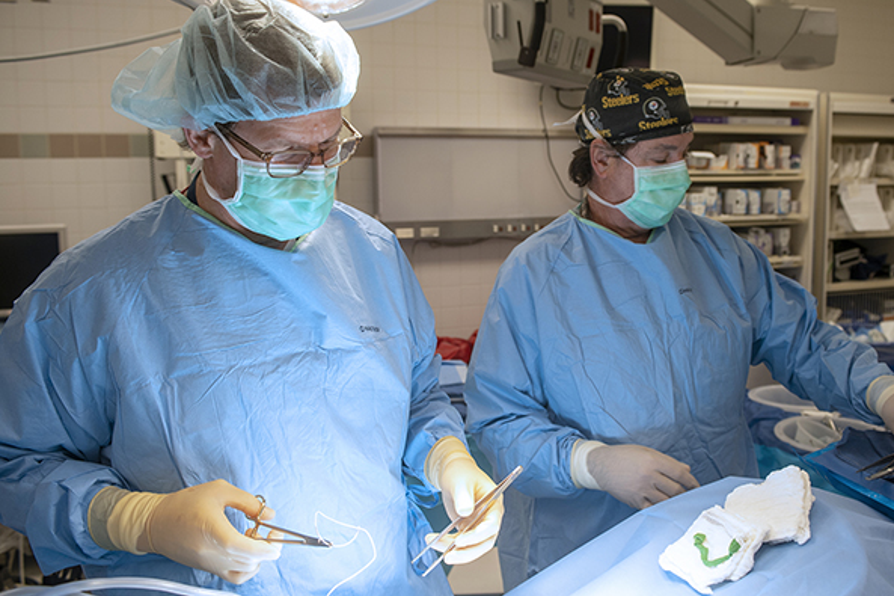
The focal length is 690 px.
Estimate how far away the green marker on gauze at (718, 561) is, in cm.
94.5
